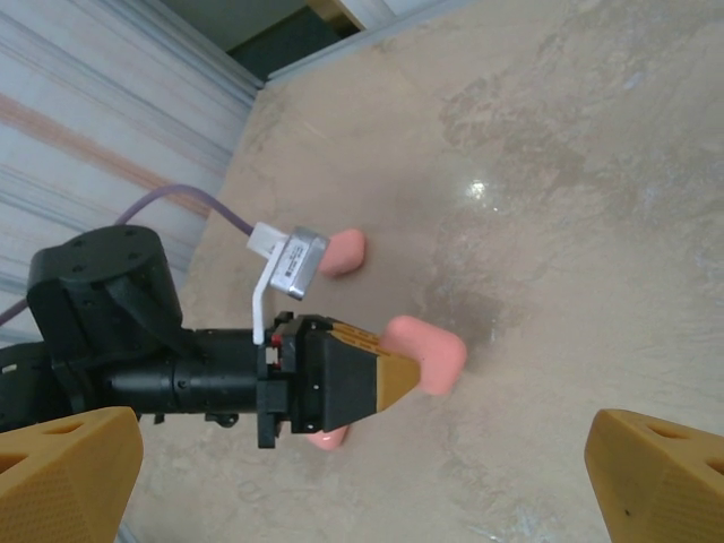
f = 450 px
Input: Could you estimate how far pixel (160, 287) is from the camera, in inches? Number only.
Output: 9.8
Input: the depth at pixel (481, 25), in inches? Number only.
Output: 18.4
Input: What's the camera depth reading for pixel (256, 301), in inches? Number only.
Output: 10.6
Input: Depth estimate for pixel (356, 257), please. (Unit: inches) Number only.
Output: 17.6
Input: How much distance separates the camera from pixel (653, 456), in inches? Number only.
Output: 2.9
